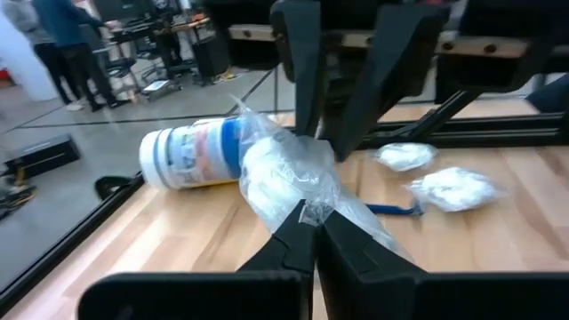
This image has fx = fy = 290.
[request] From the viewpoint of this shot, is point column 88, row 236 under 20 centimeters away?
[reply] no
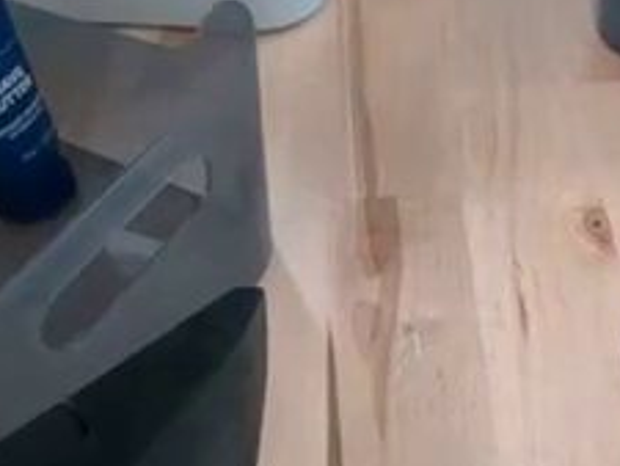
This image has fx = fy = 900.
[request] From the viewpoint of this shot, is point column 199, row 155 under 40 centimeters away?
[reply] yes
